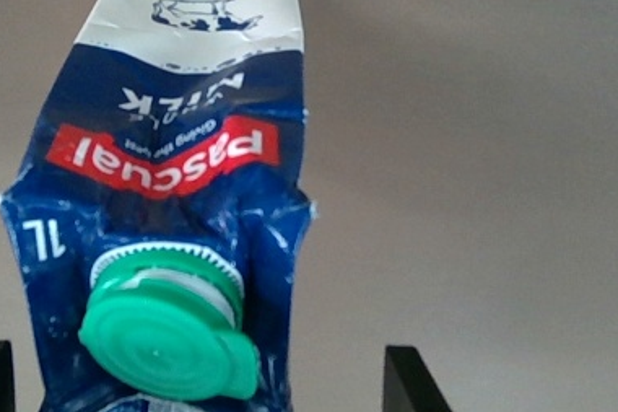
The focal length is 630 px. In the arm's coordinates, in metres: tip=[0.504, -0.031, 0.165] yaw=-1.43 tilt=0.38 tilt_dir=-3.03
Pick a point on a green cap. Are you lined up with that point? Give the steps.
Green cap: pixel (161, 328)
Spot straight below the gripper: (204, 360)
Gap right in the picture: about -0.004 m
Gap up in the picture: about 0.046 m
Picture right, in the arm's axes = (cos(yaw), sin(yaw)) = (cos(-1.43), sin(-1.43)) = (0.140, -0.990)
Picture up, in the arm's axes = (-sin(yaw), cos(yaw)) = (0.990, 0.140)
Move = gap right * picture right + gap up * picture up = -0.004 * (0.140, -0.990) + 0.046 * (0.990, 0.140) = (0.045, 0.010) m
New position = tip + move = (0.504, -0.031) + (0.045, 0.010) = (0.549, -0.021) m
Length of the move = sqrt(0.045^2 + 0.010^2) = 0.046 m
Lined up (within 0.02 m)? 0.046 >= 0.02, so no
